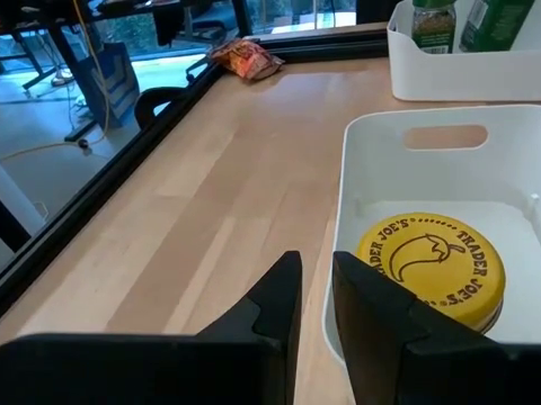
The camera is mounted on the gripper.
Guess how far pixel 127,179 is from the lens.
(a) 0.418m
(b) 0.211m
a
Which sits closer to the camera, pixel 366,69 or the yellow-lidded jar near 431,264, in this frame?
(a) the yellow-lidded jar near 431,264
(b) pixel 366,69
a
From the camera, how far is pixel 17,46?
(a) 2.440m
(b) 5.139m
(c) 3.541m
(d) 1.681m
c
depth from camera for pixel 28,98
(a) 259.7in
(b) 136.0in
b
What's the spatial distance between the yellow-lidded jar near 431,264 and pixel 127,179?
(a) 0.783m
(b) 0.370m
b
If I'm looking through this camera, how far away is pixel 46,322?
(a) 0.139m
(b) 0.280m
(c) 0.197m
b
